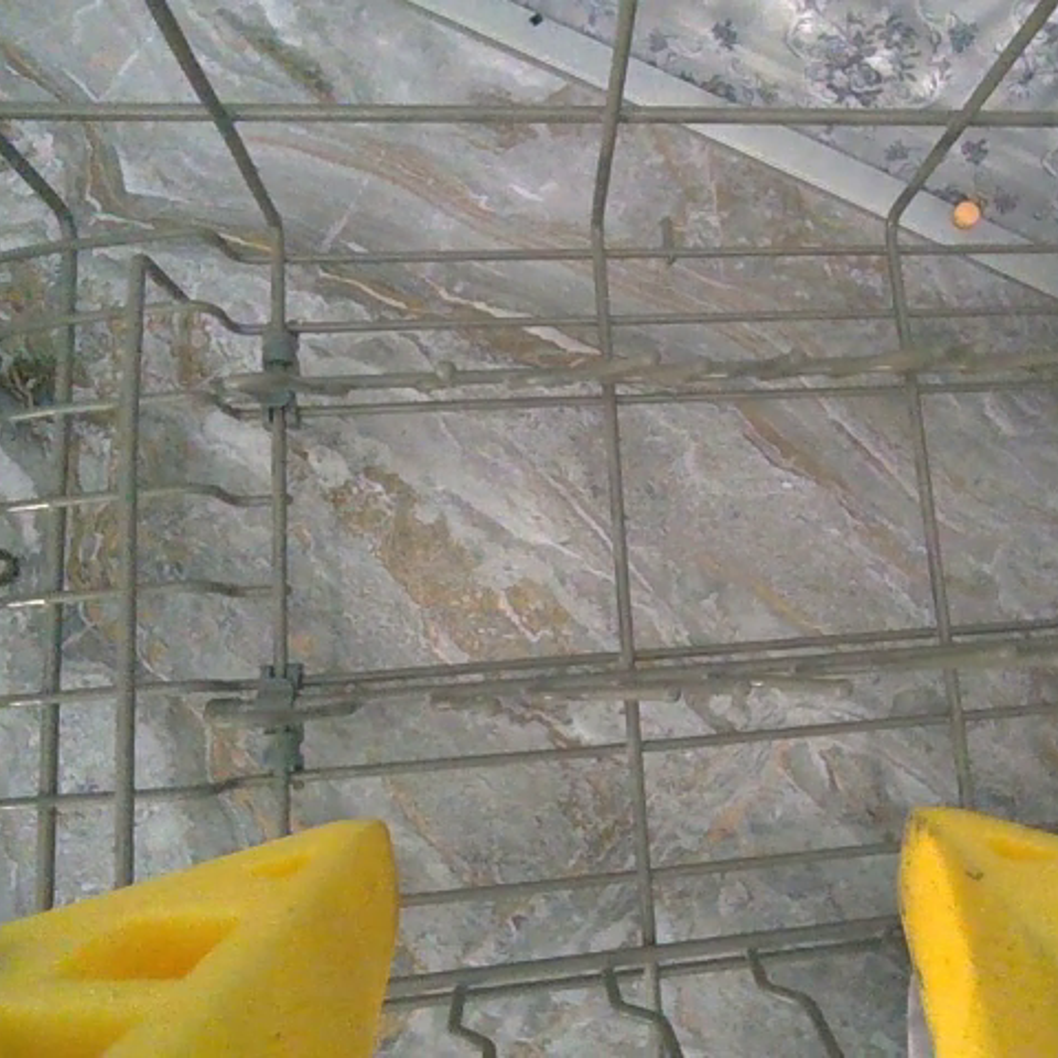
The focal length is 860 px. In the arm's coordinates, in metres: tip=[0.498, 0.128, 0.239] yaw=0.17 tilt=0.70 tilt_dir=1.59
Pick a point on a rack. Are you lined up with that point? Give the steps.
Rack: at (620, 552)
Going straight down, the gripper lands at: (567, 786)
Gap right in the picture ≈ 0.018 m
Gap up in the picture ≈ 0.081 m
Picture right, in the arm's axes = (cos(yaw), sin(yaw)) = (cos(0.17), sin(0.17)) = (0.986, 0.169)
Picture up, in the arm's axes = (-sin(yaw), cos(yaw)) = (-0.169, 0.986)
Move = gap right × picture right + gap up × picture up = 0.018 × (0.986, 0.169) + 0.081 × (-0.169, 0.986) = (0.004, 0.083) m
Goal = tip + move = (0.498, 0.128) + (0.004, 0.083) = (0.502, 0.211) m
Distance to move = √(0.004² + 0.083²) = 0.083 m
Lined up (within 0.02 m)? 0.083 ≥ 0.02, so no
